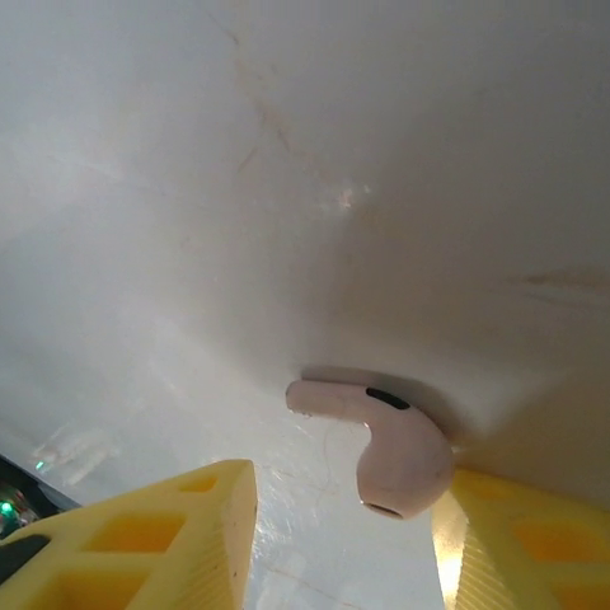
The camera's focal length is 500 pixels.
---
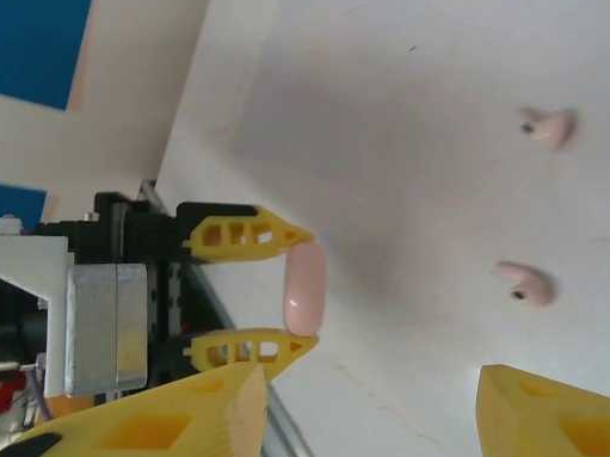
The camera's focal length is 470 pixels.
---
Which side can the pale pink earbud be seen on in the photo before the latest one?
right
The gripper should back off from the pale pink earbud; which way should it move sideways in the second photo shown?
left
